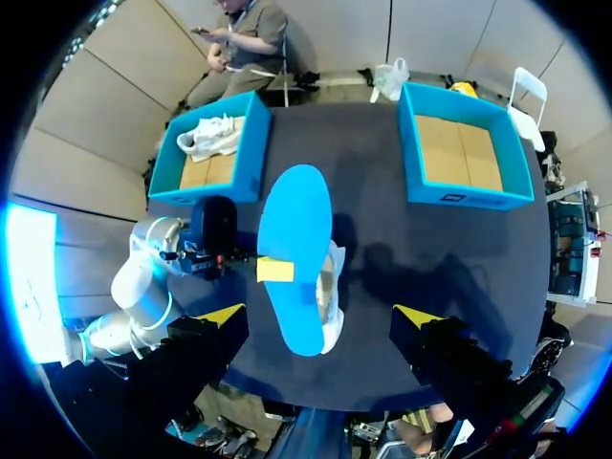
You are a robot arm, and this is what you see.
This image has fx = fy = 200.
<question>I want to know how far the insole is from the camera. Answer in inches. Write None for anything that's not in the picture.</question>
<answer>8.7 inches</answer>
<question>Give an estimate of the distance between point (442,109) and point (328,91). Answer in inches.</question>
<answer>53.7 inches</answer>
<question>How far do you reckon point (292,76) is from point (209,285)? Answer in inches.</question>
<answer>69.3 inches</answer>
